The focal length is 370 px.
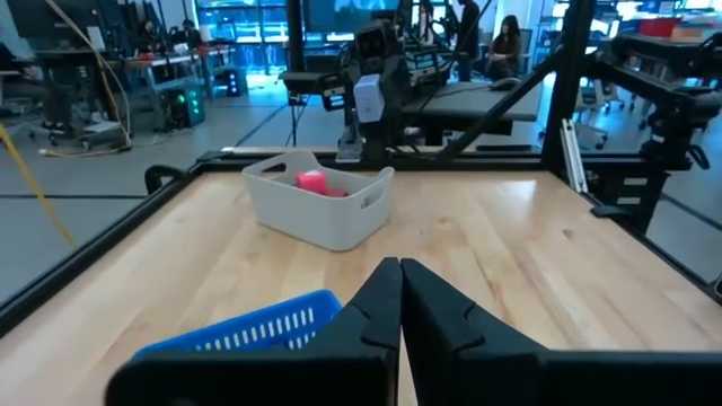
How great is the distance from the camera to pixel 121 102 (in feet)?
13.209

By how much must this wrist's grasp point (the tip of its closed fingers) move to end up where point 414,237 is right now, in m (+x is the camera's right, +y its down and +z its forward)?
(0.062, 0.024, 0.409)

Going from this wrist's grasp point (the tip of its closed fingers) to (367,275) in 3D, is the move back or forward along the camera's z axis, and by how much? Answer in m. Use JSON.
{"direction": "forward", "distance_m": 0.330}

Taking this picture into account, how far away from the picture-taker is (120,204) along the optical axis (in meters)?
2.660

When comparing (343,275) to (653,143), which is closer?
(343,275)

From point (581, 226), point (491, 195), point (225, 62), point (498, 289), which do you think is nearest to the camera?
point (498, 289)

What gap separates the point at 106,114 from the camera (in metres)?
3.954

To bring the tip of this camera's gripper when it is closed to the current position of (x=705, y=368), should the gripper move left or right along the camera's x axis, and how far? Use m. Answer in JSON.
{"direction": "right", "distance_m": 0.023}

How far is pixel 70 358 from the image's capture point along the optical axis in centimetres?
33.2

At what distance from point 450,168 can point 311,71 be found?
2.185ft

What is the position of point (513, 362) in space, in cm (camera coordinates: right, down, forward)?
(1.7, 1.8, 4.1)

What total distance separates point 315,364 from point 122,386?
0.065 ft

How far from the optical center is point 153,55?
3980 millimetres

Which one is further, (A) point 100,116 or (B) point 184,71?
(B) point 184,71

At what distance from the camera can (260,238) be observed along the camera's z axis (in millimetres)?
522

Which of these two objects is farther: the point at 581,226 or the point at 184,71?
the point at 184,71

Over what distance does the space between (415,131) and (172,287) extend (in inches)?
31.70

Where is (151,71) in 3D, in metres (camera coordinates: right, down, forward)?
(-2.337, -1.492, 3.992)

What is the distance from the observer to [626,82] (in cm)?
69.7

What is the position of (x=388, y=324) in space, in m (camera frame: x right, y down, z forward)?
(0.005, 0.021, 0.067)

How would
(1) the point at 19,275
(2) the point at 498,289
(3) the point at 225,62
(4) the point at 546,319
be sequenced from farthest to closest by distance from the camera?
(3) the point at 225,62 > (1) the point at 19,275 > (2) the point at 498,289 > (4) the point at 546,319

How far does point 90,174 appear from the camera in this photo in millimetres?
3252

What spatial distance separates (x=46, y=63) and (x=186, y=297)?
447.3 centimetres

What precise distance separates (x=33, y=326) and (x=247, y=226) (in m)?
0.264

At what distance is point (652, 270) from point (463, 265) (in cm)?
22.7

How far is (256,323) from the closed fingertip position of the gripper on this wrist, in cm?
22.5

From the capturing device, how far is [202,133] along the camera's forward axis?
14.563ft
